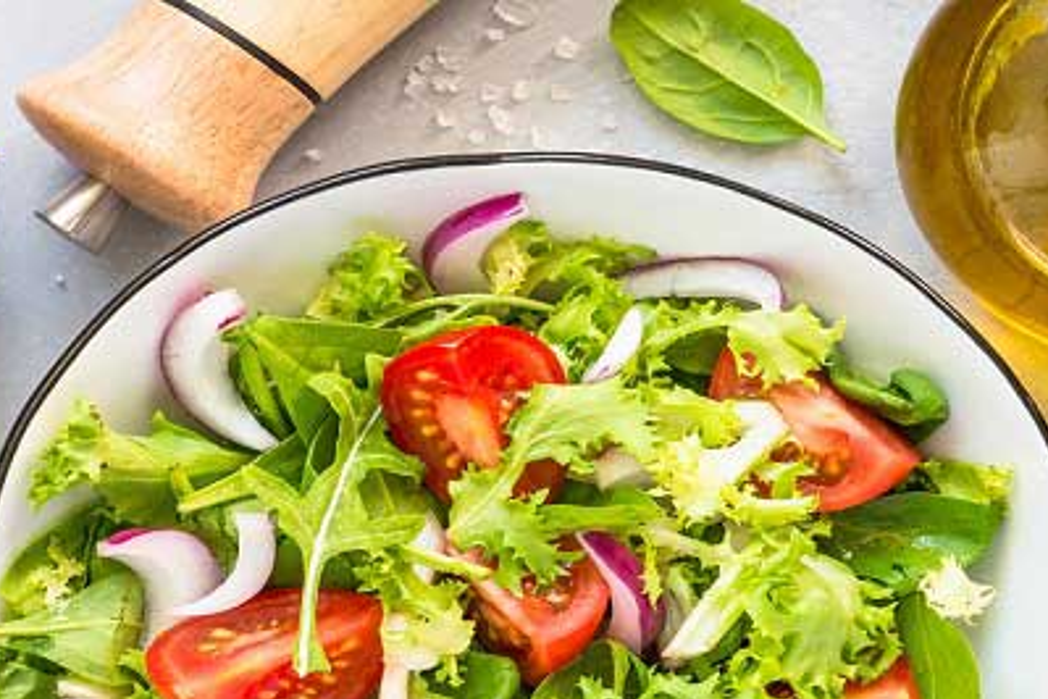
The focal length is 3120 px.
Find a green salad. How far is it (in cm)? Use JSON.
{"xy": [508, 624], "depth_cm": 67.8}
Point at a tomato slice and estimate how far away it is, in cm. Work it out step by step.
Position in the image: (263, 674)
Opposite edges: (156, 689), (382, 647)
Size in the image = sqrt((382 - 156)^2 + (689 - 647)^2) = 230 px
True size: about 5.0 cm
Depth = focal length * true size / size in the image = 3120 * 5.0 / 230 = 67.8 cm
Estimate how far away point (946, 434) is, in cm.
70.1
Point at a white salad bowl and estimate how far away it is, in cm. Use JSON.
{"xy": [881, 337], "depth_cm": 70.2}
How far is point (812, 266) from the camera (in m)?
0.700
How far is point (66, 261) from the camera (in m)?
0.773
